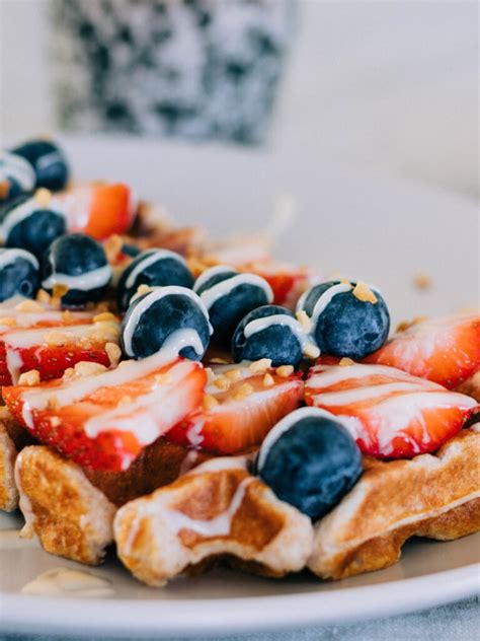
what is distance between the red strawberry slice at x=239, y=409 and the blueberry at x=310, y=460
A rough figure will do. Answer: About 20 mm
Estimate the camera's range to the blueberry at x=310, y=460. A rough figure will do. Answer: About 204 mm
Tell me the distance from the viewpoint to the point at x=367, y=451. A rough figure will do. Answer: About 220 mm
